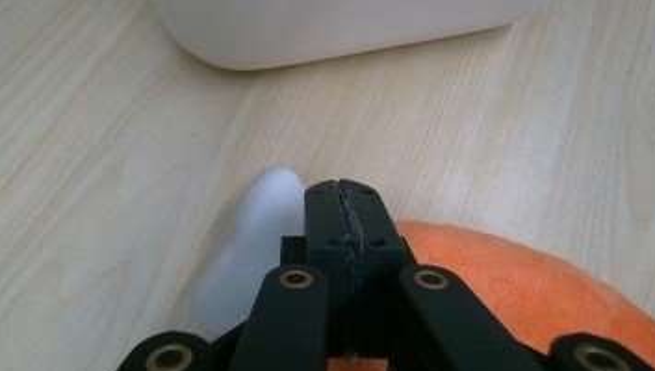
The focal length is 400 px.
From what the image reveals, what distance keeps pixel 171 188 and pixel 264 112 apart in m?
0.046

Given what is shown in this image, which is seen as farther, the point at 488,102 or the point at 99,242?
the point at 488,102

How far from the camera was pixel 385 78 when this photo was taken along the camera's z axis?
172mm

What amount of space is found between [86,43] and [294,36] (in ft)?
0.297

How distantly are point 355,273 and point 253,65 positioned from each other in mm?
100

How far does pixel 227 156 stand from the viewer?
5.98 inches

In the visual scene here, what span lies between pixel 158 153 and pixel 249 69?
4.7 cm

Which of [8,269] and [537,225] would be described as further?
[537,225]

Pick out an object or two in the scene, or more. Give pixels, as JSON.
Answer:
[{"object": "orange fabric", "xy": [511, 281]}]

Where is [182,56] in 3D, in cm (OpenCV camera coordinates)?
(-6.0, -5.3, 16.3)

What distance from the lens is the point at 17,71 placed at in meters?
0.152

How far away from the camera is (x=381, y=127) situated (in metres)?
0.164

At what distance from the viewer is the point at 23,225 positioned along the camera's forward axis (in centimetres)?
13.4

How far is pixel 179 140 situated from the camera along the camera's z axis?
15.2cm

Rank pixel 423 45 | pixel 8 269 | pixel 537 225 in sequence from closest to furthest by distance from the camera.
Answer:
1. pixel 8 269
2. pixel 537 225
3. pixel 423 45

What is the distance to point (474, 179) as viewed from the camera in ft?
0.531

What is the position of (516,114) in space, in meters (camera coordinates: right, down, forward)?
(0.079, -0.030, 0.174)

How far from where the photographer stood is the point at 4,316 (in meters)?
0.125
